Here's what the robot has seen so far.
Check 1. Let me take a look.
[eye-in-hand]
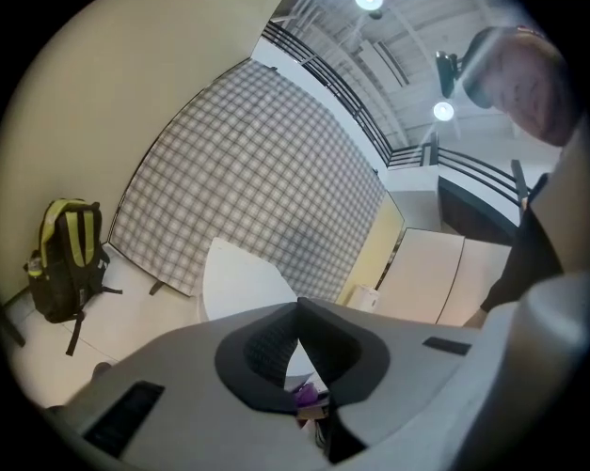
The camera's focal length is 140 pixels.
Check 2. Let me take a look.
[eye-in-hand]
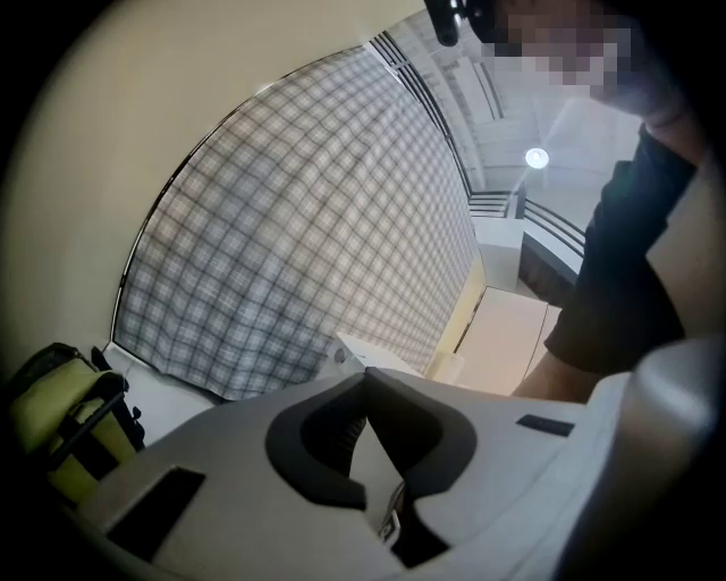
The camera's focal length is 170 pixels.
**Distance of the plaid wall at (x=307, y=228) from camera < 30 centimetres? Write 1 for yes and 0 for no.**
0

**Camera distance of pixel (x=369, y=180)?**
64.7 centimetres

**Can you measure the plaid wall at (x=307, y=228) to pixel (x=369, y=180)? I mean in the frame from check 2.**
33.7 centimetres

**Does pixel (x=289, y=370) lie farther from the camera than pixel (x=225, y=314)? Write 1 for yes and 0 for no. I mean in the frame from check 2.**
1

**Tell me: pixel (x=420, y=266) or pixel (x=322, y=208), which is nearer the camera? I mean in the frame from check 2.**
pixel (x=322, y=208)

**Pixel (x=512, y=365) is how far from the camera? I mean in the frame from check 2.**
160.0 centimetres

